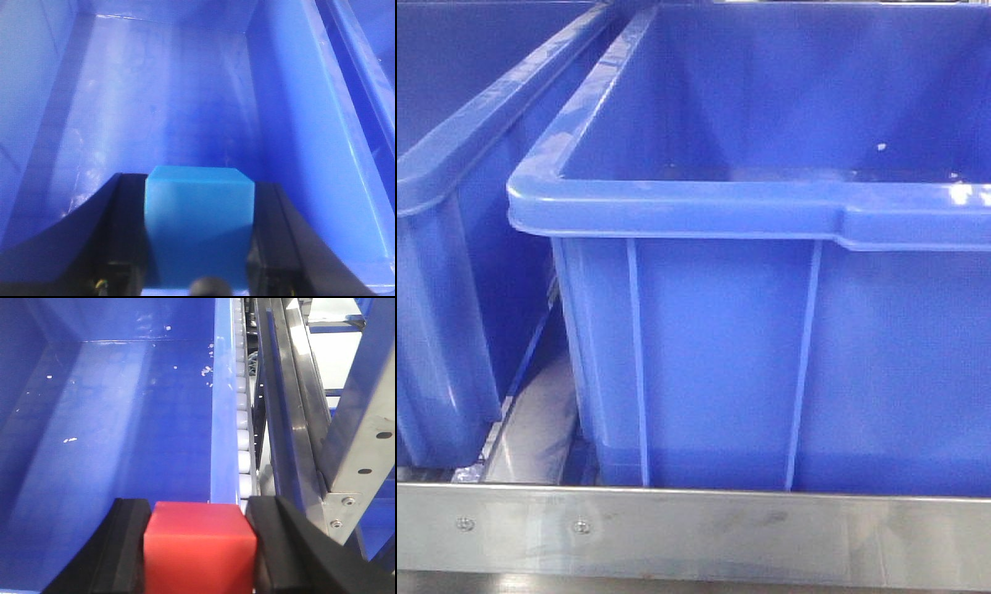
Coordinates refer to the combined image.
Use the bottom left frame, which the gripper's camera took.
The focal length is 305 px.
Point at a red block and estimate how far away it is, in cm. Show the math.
Position in the image: (198, 545)
Edges: (143, 547), (256, 547)
Span in pixels = 256 - 143 = 113 px
Real span ~ 3.5 cm
Depth = focal length * real span / span in pixels = 305 * 3.5 / 113 = 9.4 cm
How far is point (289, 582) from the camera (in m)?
0.08
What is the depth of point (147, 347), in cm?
55.2
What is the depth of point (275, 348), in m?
0.54
